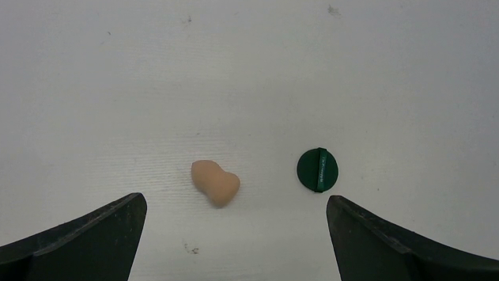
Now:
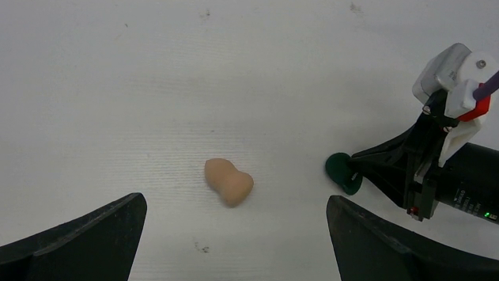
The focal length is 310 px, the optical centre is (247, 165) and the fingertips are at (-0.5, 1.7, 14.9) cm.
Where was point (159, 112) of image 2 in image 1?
[144, 116]
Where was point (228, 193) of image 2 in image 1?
[215, 194]
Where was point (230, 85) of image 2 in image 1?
[213, 88]
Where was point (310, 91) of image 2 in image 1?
[291, 92]
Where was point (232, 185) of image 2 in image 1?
[220, 186]
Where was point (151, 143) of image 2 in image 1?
[137, 148]
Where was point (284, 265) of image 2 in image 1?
[273, 263]
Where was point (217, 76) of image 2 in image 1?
[201, 80]
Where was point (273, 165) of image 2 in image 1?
[259, 165]
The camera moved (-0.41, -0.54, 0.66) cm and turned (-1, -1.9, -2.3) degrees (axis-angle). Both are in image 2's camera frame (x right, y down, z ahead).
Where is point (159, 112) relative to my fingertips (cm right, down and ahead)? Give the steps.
Same point in image 1: (144, 116)
Lens distortion: small
With the camera's turn undone = (144, 116) rotated by (1, 1.9, 2.3) degrees = (157, 107)
Disparity in y = 107 − 112 = -5 px, too small to triangulate
Depth by eye ≈ 34.2 cm
Right of the camera = (x − centre x) × depth / focal length = (159 − 247) × 34.2 / 310 = -9.7 cm
Down from the camera = (y − centre y) × depth / focal length = (112 − 165) × 34.2 / 310 = -5.8 cm
Offset = (right, down, depth) − fingertips = (-9.7, -5.8, 34.2) − (-0.5, 1.7, 14.9) = (-9.2, -7.5, 19.3) cm
Between the fingers? no
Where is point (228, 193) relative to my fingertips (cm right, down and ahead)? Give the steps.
Same point in image 1: (215, 194)
Lens distortion: small
With the camera's turn undone = (215, 194) rotated by (1, 1.9, 2.3) degrees = (224, 187)
Disparity in y = 187 − 193 = -6 px, too small to triangulate
Depth by eye ≈ 31.2 cm
Right of the camera = (x − centre x) × depth / focal length = (228 − 247) × 31.2 / 310 = -1.9 cm
Down from the camera = (y − centre y) × depth / focal length = (193 − 165) × 31.2 / 310 = 2.8 cm
Offset = (right, down, depth) − fingertips = (-1.9, 2.8, 31.2) − (-0.5, 1.7, 14.9) = (-1.4, 1.1, 16.3) cm
Between the fingers? no
